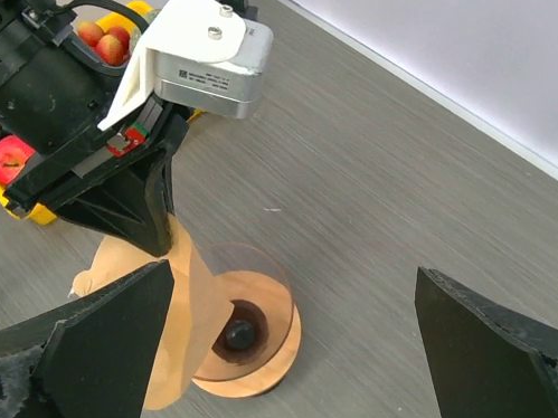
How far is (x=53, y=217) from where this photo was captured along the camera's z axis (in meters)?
0.639

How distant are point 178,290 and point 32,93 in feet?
0.443

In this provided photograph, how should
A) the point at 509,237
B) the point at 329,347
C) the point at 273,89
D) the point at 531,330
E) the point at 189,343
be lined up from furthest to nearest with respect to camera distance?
the point at 273,89, the point at 509,237, the point at 329,347, the point at 189,343, the point at 531,330

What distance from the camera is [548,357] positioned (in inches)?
2.77

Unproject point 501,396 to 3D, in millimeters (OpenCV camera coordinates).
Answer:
(45, 38, 84)

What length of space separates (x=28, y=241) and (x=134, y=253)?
42.1 cm

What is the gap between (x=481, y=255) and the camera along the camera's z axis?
0.582m

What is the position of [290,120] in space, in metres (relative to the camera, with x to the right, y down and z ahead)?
(0.019, -0.143, 0.713)

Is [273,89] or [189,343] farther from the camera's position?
[273,89]

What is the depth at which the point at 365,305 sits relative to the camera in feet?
1.836

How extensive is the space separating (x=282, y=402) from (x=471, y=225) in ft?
1.153

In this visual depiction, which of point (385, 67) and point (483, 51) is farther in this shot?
point (385, 67)

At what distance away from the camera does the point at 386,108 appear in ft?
2.340

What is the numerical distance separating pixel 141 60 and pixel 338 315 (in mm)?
447

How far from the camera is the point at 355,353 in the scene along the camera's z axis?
0.532 metres

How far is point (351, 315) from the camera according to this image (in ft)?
1.819

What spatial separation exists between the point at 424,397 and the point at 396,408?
3.6 cm

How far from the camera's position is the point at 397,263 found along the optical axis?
1.919ft

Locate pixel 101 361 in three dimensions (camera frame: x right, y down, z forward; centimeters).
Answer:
(-4.0, 3.5, 10.0)

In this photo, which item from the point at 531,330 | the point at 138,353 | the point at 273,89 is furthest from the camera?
the point at 273,89

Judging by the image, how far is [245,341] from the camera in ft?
1.369

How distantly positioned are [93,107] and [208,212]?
433 mm

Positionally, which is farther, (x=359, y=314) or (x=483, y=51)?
(x=483, y=51)
